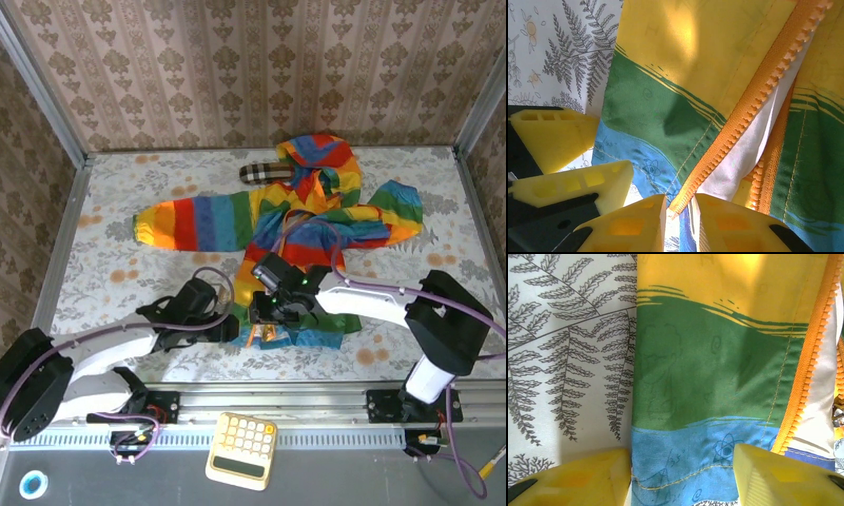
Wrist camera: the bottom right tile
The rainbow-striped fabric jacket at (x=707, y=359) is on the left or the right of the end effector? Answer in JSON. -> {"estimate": "right"}
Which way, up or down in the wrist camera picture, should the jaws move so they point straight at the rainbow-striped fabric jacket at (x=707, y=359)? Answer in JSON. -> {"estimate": "up"}
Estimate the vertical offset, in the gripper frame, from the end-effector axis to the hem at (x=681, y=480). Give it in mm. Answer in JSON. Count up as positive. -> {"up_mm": -14}
